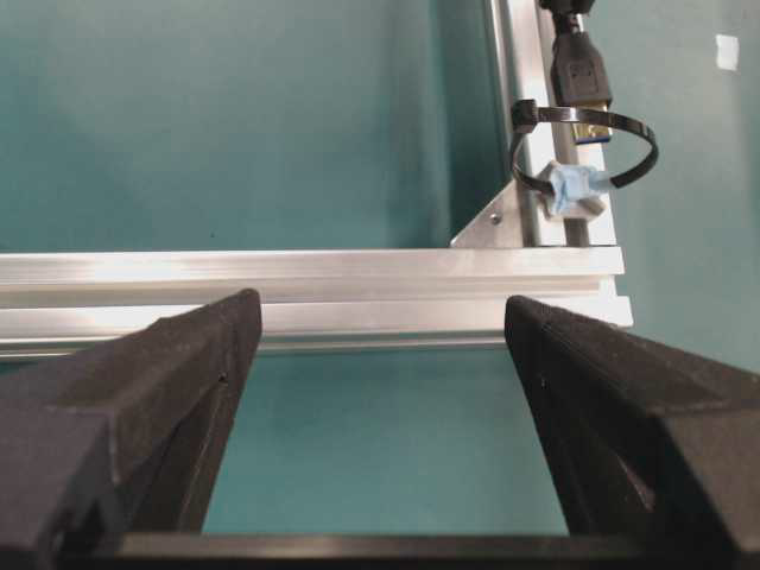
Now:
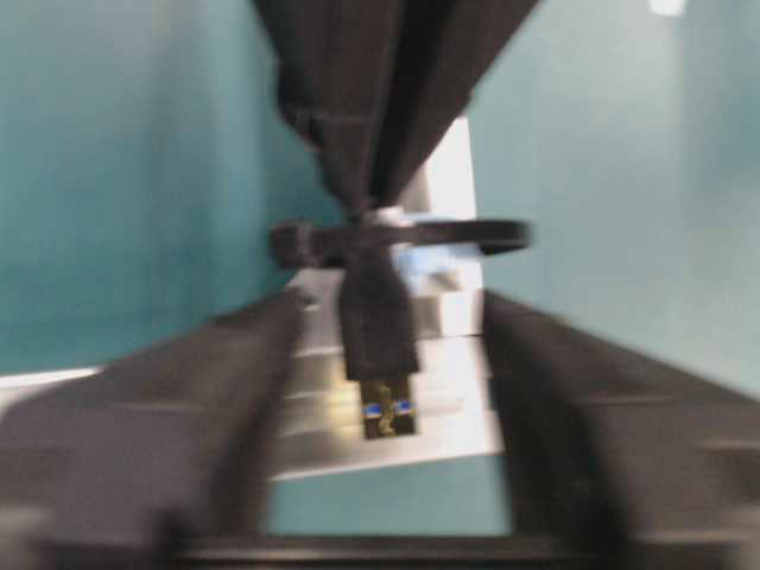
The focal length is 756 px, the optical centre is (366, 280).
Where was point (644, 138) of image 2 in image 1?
[717, 148]
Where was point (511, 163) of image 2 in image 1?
[622, 159]
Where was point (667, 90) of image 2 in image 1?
[731, 117]
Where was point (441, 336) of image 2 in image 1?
[589, 245]
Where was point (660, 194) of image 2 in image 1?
[733, 185]
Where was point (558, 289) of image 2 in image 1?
[663, 245]
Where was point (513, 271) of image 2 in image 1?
[629, 231]
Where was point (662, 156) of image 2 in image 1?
[731, 160]
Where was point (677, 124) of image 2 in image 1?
[740, 139]
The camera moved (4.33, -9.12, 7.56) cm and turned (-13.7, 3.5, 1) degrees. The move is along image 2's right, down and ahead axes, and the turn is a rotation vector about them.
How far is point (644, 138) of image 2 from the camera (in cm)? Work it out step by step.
In image 1: (717, 148)
Lens distortion: small
With the camera's turn undone = (717, 148) rotated by (13.7, -3.5, -1) degrees = (682, -50)
Parallax in y = -50 - 138 = -188 px
Pixels from centre = -50 - 280 = -330 px
Depth = (focal length * move down - pixels from centre * move ahead) / parallax = (756 * (-9.12) - (-330) * 7.56) / (-188) = (-6894.72 - (-2494.8)) / (-188) = -4399.92 / (-188) = 23.4 cm
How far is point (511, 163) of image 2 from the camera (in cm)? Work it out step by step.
In image 1: (622, 159)
Lens distortion: small
With the camera's turn undone = (622, 159) rotated by (13.7, -3.5, -1) degrees = (584, -38)
Parallax in y = -38 - 163 = -201 px
Pixels from centre = -38 - 280 = -318 px
Depth = (focal length * move down - pixels from centre * move ahead) / parallax = (756 * (-9.12) - (-318) * 7.56) / (-201) = (-6894.72 - (-2404.08)) / (-201) = -4490.64 / (-201) = 22.3 cm
